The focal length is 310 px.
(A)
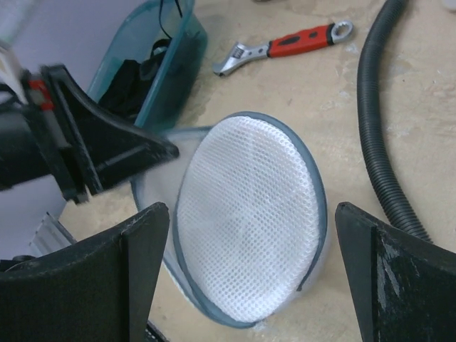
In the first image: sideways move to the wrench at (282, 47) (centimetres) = right 4.3
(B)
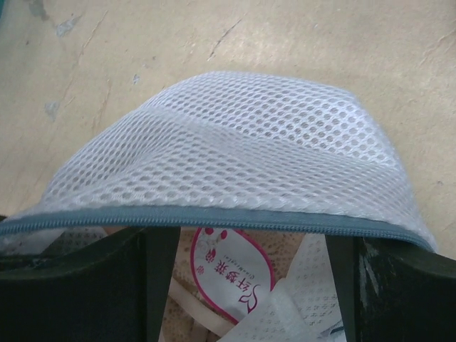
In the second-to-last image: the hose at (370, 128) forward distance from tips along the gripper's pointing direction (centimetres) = 16.9
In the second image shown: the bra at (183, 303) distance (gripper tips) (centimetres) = 10.3
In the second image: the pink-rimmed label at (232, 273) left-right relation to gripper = left
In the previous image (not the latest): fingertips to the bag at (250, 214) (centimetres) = 9.3
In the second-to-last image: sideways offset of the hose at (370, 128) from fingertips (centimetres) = right 12.7
